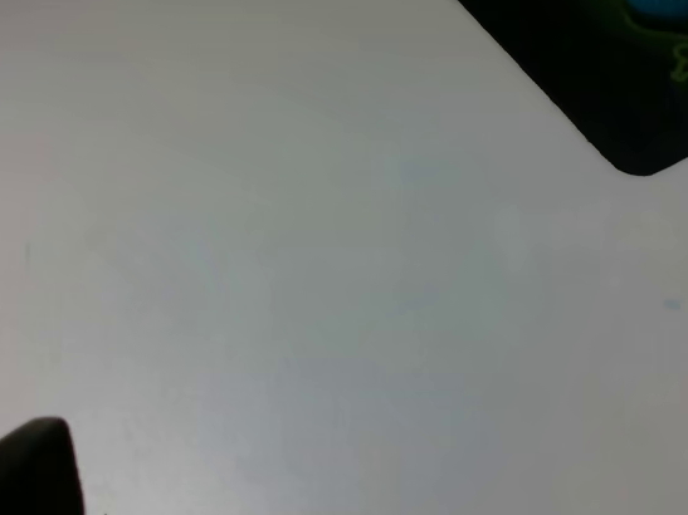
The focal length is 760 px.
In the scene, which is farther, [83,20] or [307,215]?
[83,20]

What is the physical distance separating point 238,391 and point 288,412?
29mm

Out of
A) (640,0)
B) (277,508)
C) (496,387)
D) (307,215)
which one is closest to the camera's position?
(277,508)

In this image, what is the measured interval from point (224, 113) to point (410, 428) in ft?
0.782

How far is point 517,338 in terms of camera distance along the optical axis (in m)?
0.388

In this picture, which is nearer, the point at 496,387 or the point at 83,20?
the point at 496,387

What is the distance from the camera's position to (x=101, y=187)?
46.2 centimetres

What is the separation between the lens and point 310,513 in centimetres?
34.8

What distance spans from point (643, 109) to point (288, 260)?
234mm

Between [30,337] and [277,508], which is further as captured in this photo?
[30,337]

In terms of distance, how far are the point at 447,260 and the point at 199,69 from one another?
0.219m

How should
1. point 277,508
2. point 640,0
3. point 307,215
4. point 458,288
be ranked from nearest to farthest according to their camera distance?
point 277,508 < point 458,288 < point 307,215 < point 640,0

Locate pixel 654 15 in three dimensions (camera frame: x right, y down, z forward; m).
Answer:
(0.200, -0.156, 0.496)

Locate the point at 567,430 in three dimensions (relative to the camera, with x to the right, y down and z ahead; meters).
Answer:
(0.106, 0.082, 0.361)

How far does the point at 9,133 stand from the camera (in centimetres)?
49.1

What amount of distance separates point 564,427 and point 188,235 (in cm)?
22.8

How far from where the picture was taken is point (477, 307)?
1.312 ft

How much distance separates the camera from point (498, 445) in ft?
1.179

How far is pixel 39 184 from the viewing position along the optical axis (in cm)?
46.7

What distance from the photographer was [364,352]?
390mm

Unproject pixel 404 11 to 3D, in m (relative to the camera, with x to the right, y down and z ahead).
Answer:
(0.042, -0.169, 0.530)

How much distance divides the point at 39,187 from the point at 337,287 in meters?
0.195

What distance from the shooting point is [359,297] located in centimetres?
40.8
